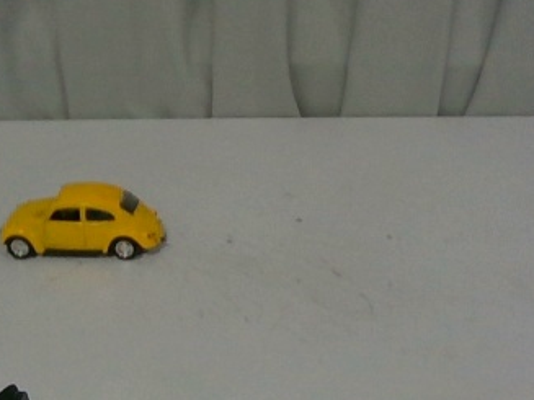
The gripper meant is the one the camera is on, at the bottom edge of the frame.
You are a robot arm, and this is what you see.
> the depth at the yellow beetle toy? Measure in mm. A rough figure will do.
454
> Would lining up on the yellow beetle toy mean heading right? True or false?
false
